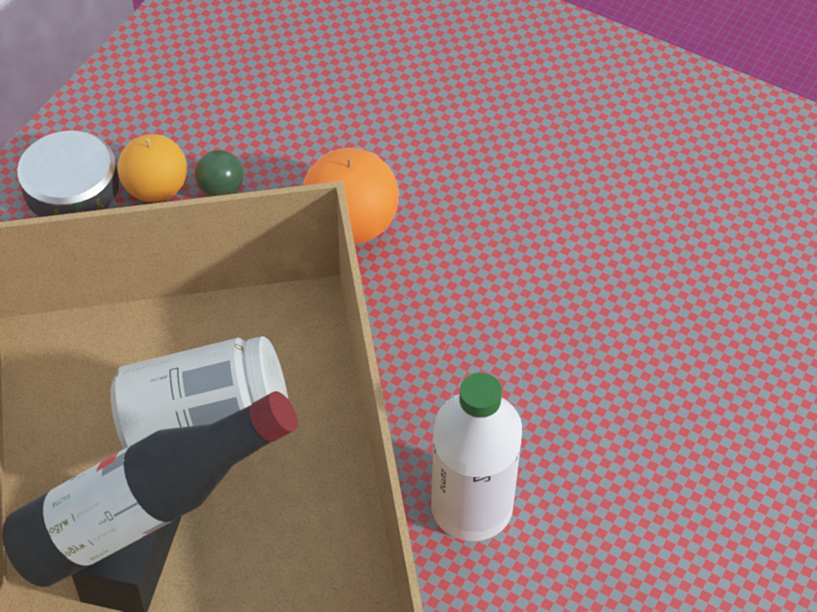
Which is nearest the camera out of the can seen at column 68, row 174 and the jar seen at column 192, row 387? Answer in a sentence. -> The closer one is the jar.
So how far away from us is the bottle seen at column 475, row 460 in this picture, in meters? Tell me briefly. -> Somewhere near 1.21 meters.
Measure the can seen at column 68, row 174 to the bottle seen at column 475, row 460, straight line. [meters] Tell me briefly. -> Somewhere around 0.49 meters.
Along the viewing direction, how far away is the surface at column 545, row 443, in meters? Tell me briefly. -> 1.36 meters from the camera.
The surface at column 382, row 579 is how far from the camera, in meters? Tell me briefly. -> 1.28 meters or so.
